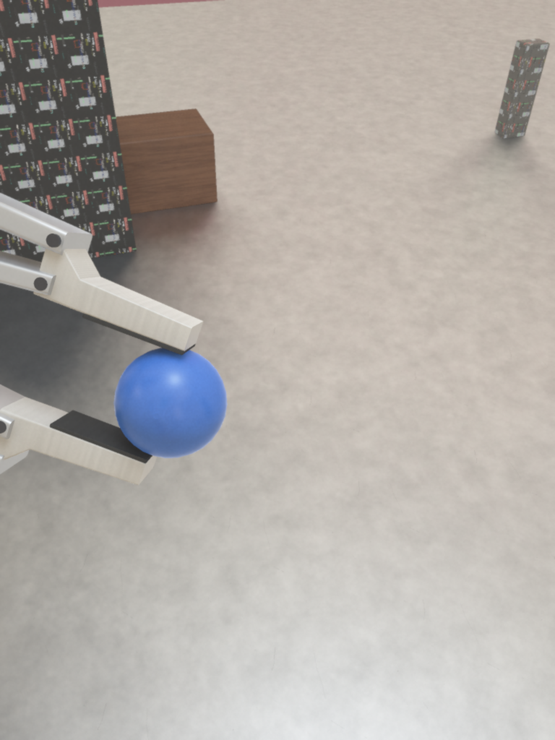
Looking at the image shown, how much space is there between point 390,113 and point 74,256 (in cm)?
295.8

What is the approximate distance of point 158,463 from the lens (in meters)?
1.317

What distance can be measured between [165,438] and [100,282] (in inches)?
2.34

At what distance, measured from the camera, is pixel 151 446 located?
213 millimetres

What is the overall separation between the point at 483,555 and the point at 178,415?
109.1cm

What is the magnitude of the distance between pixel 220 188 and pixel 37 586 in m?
1.584

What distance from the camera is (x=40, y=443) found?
0.222 meters

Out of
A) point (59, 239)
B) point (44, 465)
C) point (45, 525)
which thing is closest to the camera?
point (59, 239)

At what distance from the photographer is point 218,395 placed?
0.218 m

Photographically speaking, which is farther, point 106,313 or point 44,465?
point 44,465

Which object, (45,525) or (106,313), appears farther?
(45,525)

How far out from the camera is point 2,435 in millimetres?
220

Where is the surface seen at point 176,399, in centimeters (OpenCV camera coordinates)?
(-3.3, 1.0, 20.7)

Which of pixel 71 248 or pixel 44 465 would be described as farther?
pixel 44 465

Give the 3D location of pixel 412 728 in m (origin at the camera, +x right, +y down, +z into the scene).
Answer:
(0.202, 0.534, 0.941)

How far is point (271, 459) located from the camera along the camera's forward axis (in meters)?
1.329

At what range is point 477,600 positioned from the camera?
1.096m

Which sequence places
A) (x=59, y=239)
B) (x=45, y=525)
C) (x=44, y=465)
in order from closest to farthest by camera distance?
(x=59, y=239), (x=45, y=525), (x=44, y=465)

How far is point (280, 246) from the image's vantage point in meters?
1.984

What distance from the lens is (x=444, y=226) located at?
6.873ft

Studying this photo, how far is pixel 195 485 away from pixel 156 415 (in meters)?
1.098

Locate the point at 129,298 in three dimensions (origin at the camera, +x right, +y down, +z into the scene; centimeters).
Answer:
(-5.0, -2.4, 21.3)

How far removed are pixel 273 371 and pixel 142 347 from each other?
34.5 centimetres
